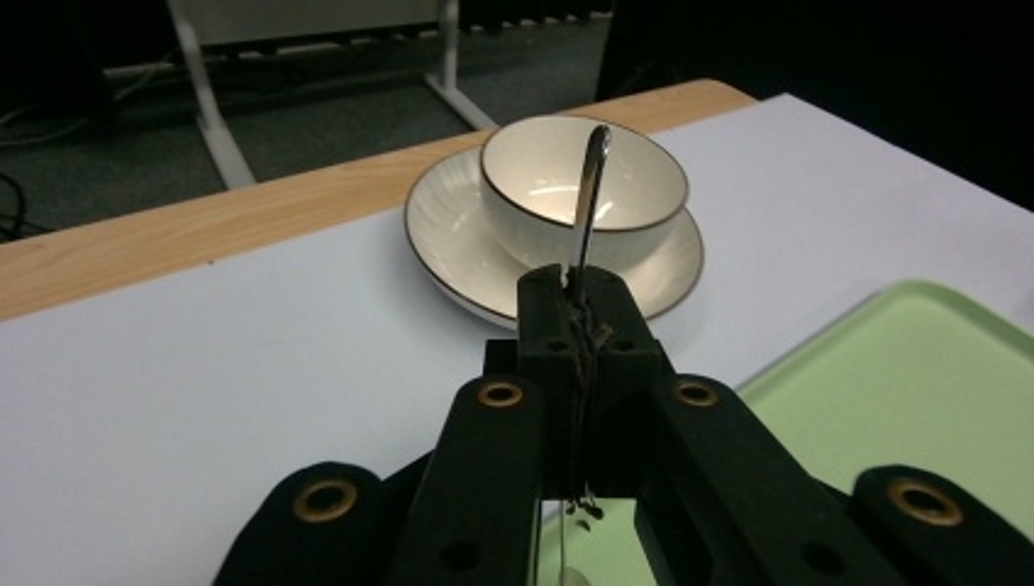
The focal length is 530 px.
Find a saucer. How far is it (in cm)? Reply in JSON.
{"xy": [469, 262], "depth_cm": 32.1}
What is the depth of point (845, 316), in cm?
33.9
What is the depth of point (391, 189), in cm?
41.2
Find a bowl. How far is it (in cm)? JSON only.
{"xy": [532, 152], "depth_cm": 32.4}
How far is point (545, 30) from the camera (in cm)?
242.1
